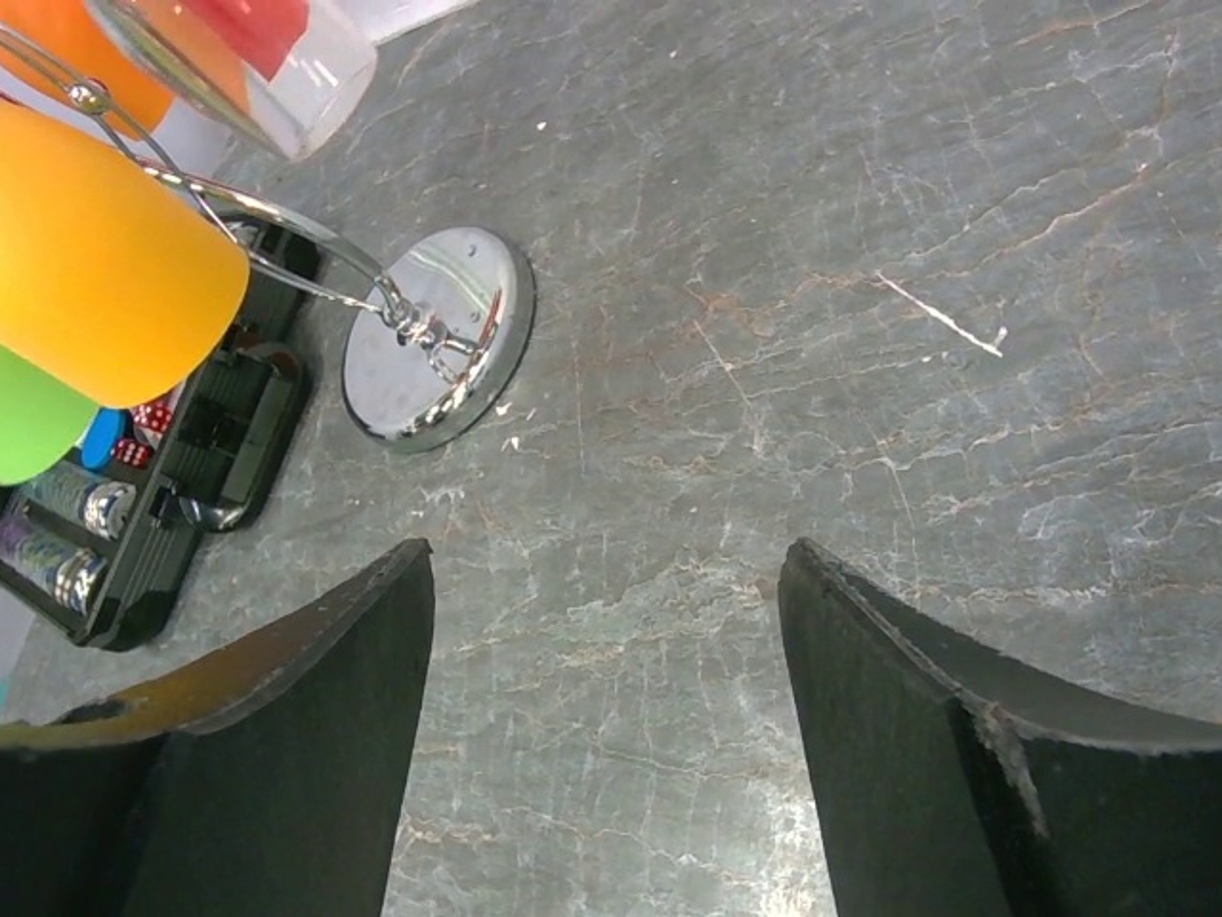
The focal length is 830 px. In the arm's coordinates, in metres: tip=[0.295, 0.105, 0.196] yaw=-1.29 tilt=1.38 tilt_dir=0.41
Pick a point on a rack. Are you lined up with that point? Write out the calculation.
Rack: pixel (436, 337)
Spot straight below the gripper: (901, 705)
Gap right in the image: about -0.225 m
Gap up in the image: about 0.223 m
Image right, in the arm's axes = (cos(yaw), sin(yaw)) = (cos(-1.29), sin(-1.29)) = (0.277, -0.961)
Image up, in the arm's axes = (-sin(yaw), cos(yaw)) = (0.961, 0.277)
Move = gap right * image right + gap up * image up = -0.225 * (0.277, -0.961) + 0.223 * (0.961, 0.277) = (0.152, 0.278) m
New position = tip + move = (0.295, 0.105) + (0.152, 0.278) = (0.447, 0.383) m
Distance to move = sqrt(0.152^2 + 0.278^2) = 0.317 m
Lined up (within 0.02 m)? 0.317 >= 0.02, so no
